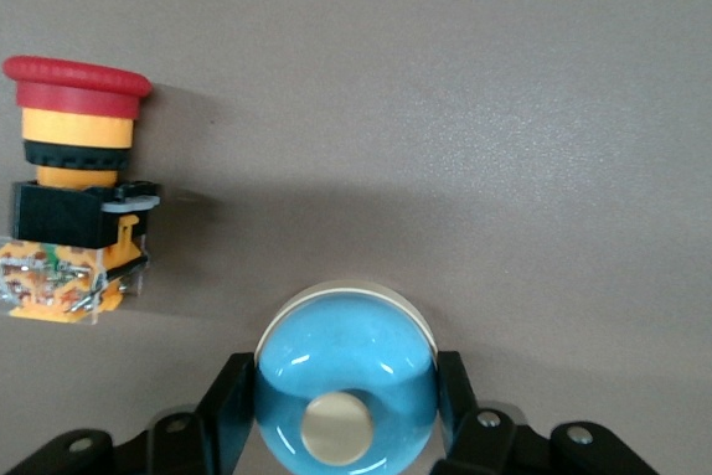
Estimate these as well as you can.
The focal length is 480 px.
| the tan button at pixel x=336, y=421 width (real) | 19 millimetres. |
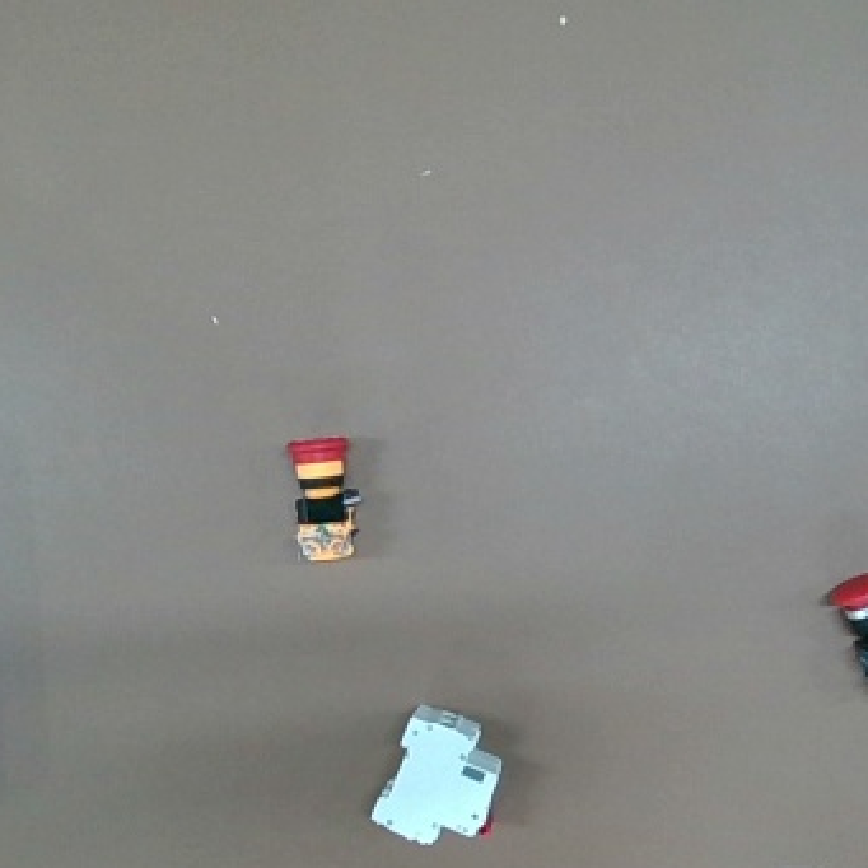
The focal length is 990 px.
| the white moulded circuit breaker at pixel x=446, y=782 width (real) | 60 millimetres. |
